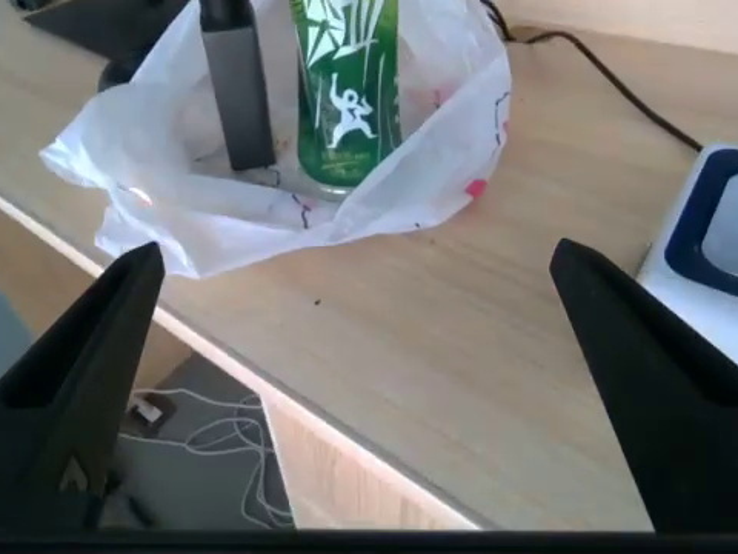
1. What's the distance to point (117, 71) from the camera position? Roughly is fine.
Approximately 0.43 m
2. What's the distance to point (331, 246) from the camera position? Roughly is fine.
Approximately 0.30 m
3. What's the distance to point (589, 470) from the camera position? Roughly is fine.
Approximately 0.22 m
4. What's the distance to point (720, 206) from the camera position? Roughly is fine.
Approximately 0.23 m
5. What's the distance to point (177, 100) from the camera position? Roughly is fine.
Approximately 0.36 m
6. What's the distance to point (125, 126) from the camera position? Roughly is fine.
Approximately 0.31 m
